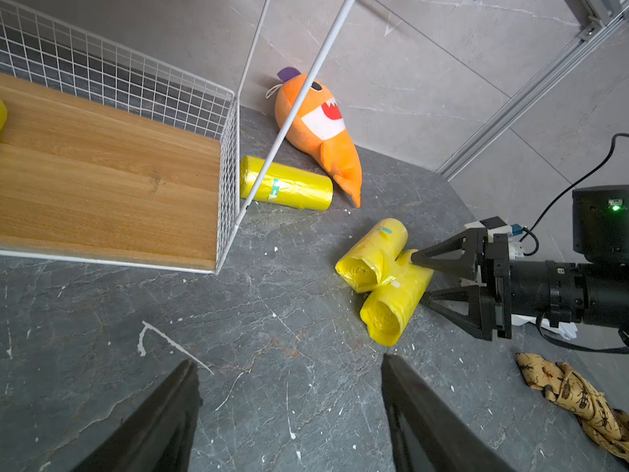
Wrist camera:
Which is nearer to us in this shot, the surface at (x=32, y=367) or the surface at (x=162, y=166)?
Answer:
surface at (x=32, y=367)
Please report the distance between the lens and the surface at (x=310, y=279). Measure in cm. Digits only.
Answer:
32.2
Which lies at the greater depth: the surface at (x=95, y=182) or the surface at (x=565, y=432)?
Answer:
surface at (x=565, y=432)
